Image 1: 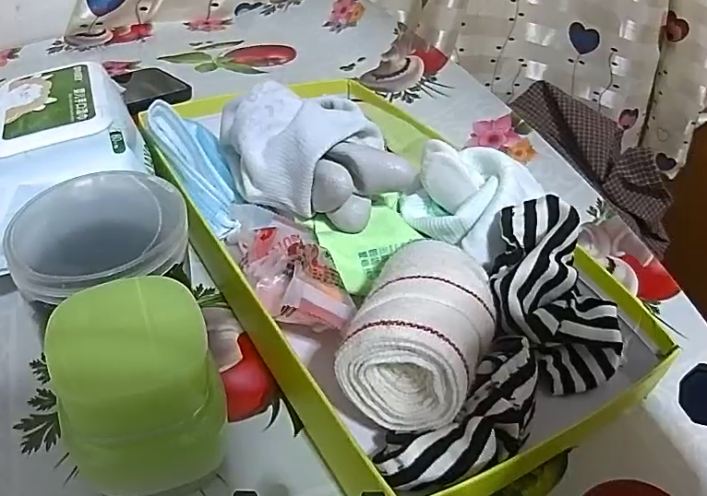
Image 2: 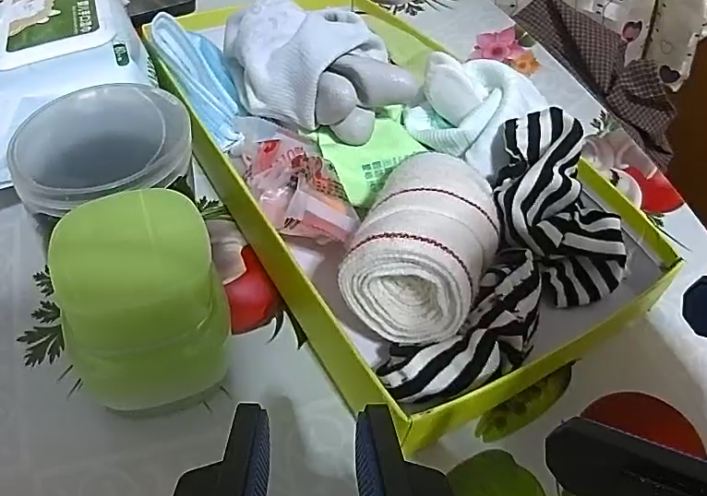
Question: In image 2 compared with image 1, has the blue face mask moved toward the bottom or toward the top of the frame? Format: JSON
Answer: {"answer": "toward the top"}

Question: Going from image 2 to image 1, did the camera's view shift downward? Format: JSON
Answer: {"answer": "no"}

